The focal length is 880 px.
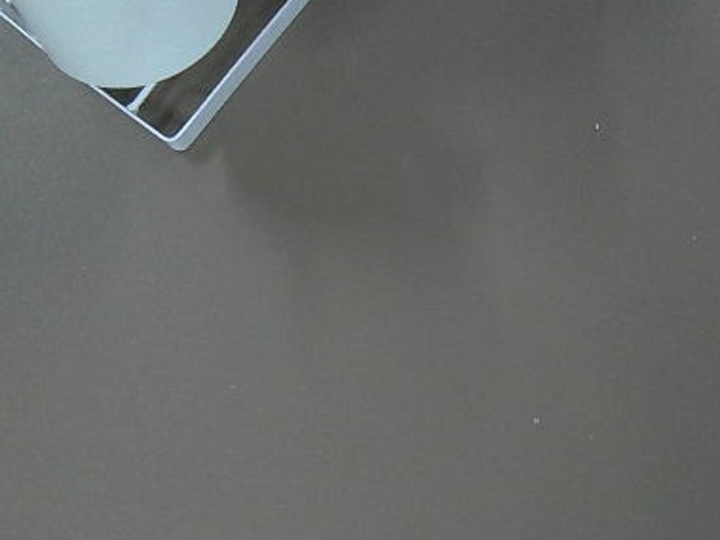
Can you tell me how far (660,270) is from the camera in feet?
1.238

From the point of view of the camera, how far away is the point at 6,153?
0.425 m

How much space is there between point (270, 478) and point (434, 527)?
0.073 metres

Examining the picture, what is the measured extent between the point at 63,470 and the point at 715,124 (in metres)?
0.325

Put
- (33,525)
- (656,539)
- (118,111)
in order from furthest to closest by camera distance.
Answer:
(118,111) > (33,525) > (656,539)

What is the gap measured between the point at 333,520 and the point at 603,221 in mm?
175

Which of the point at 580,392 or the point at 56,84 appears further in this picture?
the point at 56,84

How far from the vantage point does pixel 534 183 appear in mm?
391

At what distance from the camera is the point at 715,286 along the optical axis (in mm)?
373

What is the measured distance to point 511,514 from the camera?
0.368 meters

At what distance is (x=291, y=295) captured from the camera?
397mm

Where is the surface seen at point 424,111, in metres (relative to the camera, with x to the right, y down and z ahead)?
(0.030, -0.072, 0.404)

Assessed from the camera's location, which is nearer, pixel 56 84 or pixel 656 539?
pixel 656 539

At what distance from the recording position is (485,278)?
0.387 meters

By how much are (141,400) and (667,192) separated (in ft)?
0.817

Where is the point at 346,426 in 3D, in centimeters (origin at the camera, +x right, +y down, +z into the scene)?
(-0.6, 6.8, 38.3)

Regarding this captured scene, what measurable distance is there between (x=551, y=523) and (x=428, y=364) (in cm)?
8.5

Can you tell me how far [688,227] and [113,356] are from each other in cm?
26.0

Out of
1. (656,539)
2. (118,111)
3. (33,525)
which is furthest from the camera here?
(118,111)

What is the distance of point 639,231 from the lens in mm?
381

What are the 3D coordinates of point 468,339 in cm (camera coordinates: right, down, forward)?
(4.7, 3.0, 38.3)

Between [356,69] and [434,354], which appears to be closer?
[434,354]

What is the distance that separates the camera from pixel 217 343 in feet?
1.304
